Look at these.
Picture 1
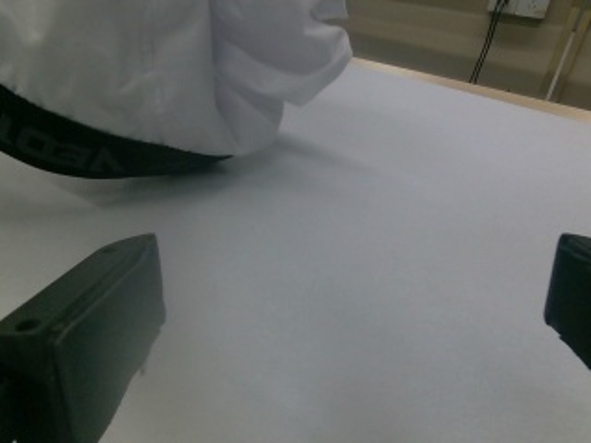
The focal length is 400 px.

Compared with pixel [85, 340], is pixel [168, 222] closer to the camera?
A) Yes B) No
B
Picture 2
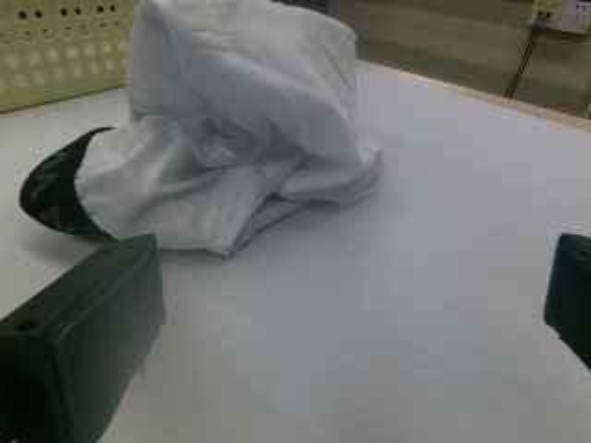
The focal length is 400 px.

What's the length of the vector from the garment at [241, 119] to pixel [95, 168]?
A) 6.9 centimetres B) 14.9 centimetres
A
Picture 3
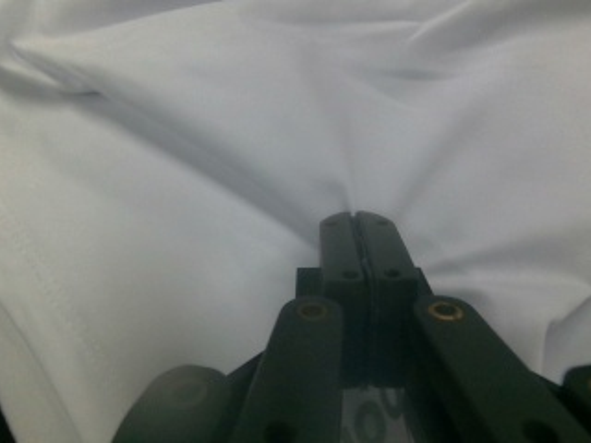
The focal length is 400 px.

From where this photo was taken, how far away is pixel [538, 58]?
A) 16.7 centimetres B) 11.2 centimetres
A
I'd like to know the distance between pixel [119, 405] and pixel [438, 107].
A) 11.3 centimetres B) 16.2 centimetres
B
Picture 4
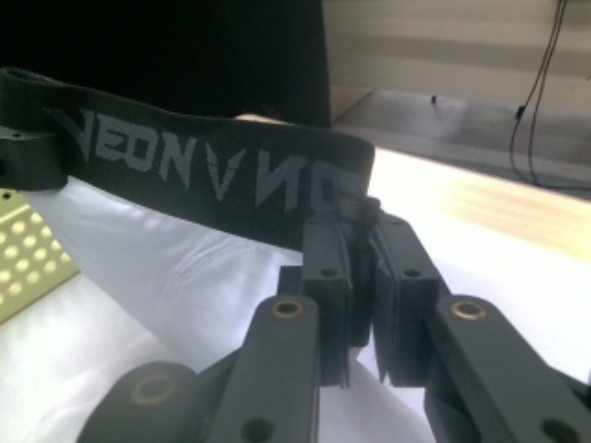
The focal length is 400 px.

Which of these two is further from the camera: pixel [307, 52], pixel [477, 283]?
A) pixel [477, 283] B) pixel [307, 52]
B
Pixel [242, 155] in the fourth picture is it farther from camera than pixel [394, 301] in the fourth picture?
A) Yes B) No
A
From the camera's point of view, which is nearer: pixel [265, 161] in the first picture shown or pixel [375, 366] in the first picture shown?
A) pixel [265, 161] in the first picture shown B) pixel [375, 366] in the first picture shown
B
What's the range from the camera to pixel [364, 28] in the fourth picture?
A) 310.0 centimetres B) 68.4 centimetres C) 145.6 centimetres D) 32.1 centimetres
C
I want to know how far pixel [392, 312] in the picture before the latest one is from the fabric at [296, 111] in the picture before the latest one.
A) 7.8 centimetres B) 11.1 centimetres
B
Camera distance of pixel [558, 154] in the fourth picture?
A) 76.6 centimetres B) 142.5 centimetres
B
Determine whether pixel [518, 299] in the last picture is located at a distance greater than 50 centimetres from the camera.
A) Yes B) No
B
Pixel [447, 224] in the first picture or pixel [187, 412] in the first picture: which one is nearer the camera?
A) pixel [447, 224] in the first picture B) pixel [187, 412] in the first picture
B
